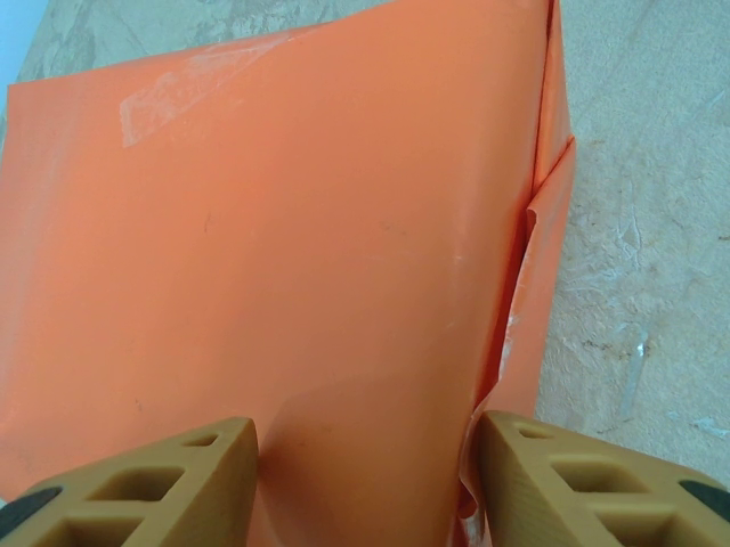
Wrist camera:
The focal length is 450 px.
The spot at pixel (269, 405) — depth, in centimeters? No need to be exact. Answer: Roughly 9cm
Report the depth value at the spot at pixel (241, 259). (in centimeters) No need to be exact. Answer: Roughly 11cm
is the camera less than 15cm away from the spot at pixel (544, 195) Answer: Yes
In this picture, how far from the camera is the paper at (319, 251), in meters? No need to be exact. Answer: Roughly 0.09m
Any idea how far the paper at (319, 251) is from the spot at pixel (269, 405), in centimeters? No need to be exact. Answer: Roughly 3cm
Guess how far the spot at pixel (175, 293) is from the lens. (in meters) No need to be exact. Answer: Roughly 0.11m
